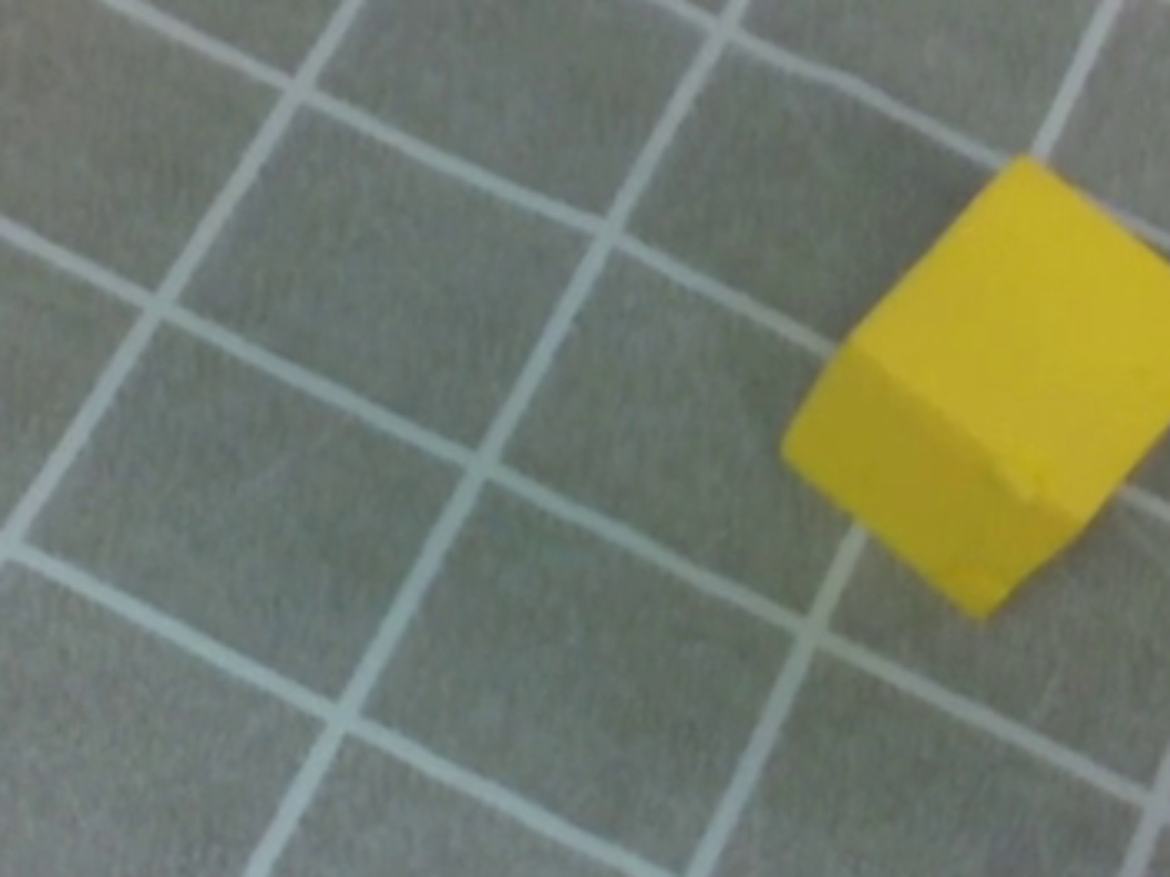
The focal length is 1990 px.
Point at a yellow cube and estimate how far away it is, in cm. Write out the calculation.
Position in the image: (1008, 383)
Edges: (877, 537), (1133, 236)
Size in pixels = sqrt((1133 - 877)^2 + (537 - 236)^2) = 395 px
True size: about 4.8 cm
Distance = focal length * true size / size in pixels = 1990 * 4.8 / 395 = 24.2 cm
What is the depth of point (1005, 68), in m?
0.294
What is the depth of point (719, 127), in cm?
28.6
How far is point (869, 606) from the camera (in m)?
0.262
